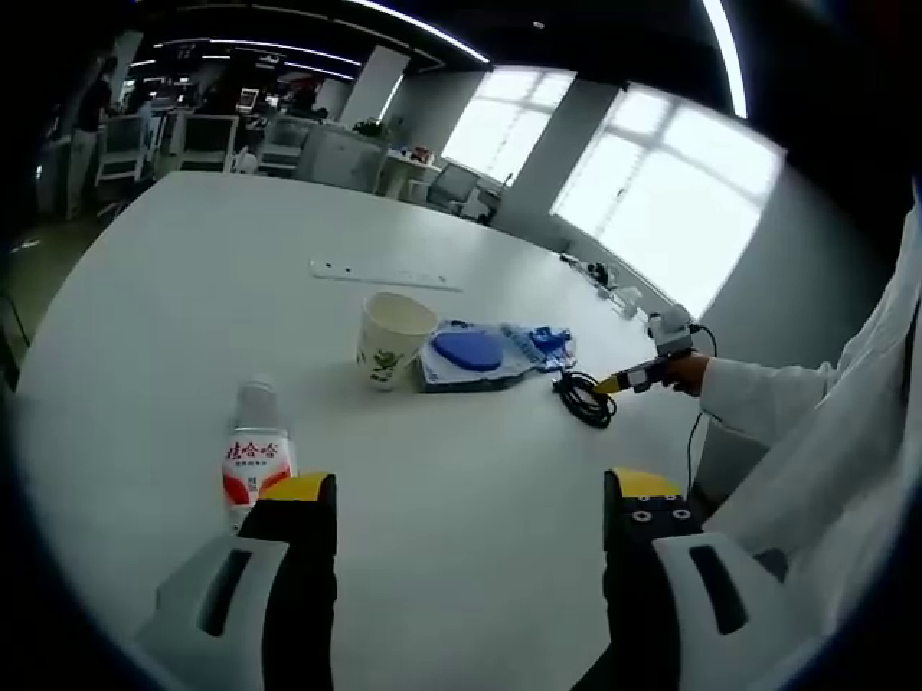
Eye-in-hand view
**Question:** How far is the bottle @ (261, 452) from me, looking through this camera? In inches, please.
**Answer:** Around 5.5 inches.

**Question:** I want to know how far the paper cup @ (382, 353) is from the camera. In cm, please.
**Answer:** Looks like 26.9 centimeters.

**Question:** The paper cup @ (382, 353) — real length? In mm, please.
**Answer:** Probably 88 millimeters.

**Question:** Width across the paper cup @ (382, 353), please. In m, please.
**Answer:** 0.060 meters, roughly.

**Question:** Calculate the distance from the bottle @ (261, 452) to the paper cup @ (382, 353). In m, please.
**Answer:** It comes to 0.147 meters.

